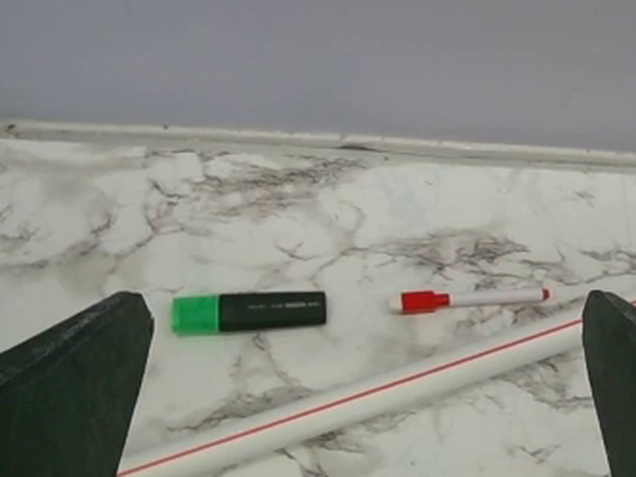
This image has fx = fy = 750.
The estimated depth of point (365, 233) from the camera is 55.6 cm.
Going straight from point (365, 233) to point (195, 290) covers 12.9 cm.
A string stretched from point (304, 33) to point (190, 25) would measure 7.9 cm.
A string stretched from point (344, 107) to point (491, 439) would measure 26.5 cm.
From the lens, point (195, 290) is about 54.5 cm away.
The picture puts point (600, 254) at a depth of 53.2 cm.
